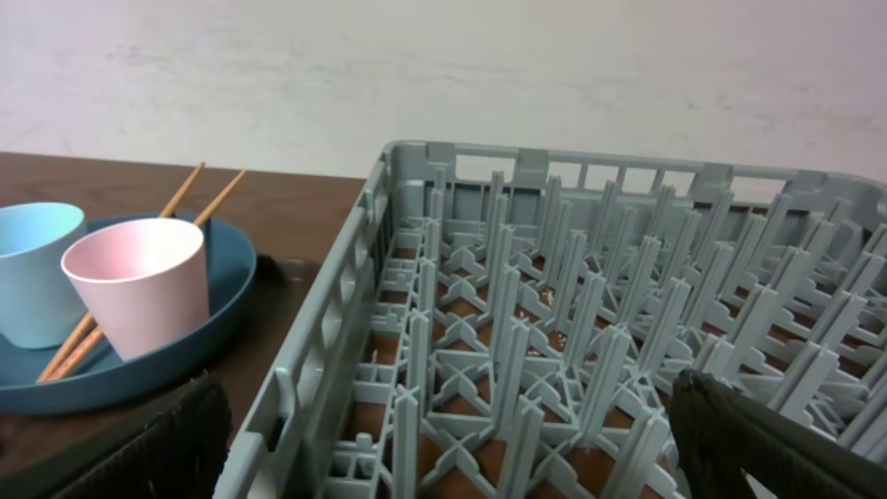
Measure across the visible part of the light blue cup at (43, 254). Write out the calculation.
Physical size ≈ 10.1 cm
Endpoints: (43, 203), (43, 347)
Apparent size = 347 − 203 = 144 px
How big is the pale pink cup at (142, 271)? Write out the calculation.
Physical size ≈ 8.8 cm
Endpoints: (118, 223), (176, 338)
Apparent size = √((176 − 118)² + (338 − 223)²) = 129 px
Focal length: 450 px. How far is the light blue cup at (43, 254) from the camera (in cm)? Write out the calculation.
Distance from the camera = focal length × physical size ÷ apparent size = 450 × 10.1 ÷ 144 = 31.6 cm
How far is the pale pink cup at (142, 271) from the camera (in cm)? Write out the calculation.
Distance from the camera = focal length × physical size ÷ apparent size = 450 × 8.8 ÷ 129 = 30.7 cm
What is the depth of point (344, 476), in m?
0.243
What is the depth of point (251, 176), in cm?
60.2
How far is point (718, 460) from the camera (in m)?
0.073
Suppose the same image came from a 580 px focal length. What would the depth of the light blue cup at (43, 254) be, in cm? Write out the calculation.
Distance from the camera = focal length × physical size ÷ apparent size = 580 × 10.1 ÷ 144 = 40.7 cm
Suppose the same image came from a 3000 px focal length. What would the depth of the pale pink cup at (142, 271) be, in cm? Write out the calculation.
Distance from the camera = focal length × physical size ÷ apparent size = 3000 × 8.8 ÷ 129 = 204.7 cm
